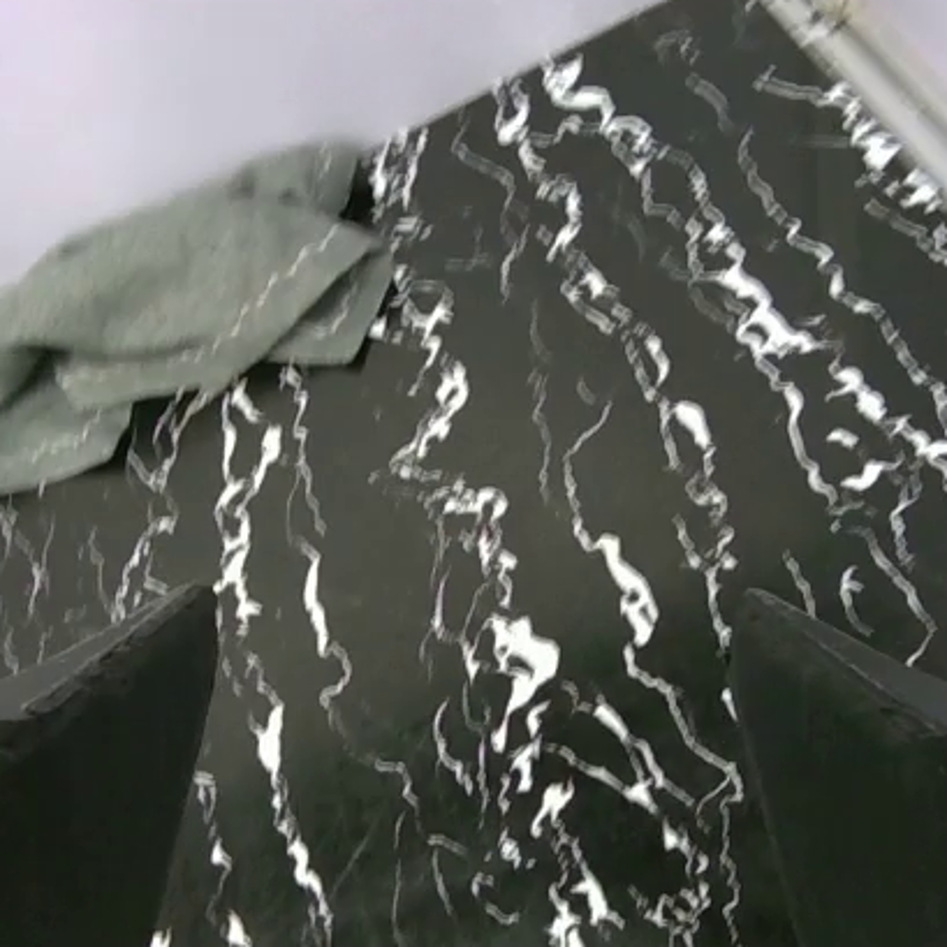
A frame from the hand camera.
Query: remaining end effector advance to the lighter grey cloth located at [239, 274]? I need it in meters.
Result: 0.334
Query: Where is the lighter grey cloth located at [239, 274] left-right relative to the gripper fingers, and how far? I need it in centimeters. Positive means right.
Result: -12.5
